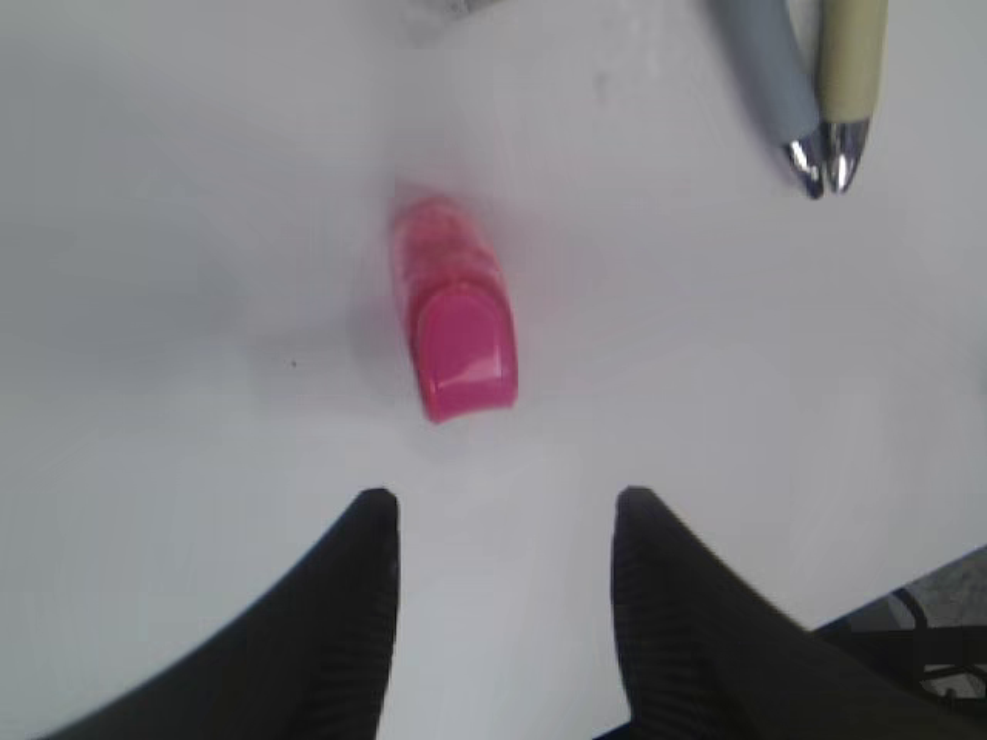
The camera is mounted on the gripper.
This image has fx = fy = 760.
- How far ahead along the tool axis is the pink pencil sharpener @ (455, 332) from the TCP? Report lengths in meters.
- 0.020 meters
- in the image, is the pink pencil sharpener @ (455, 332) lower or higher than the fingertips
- higher
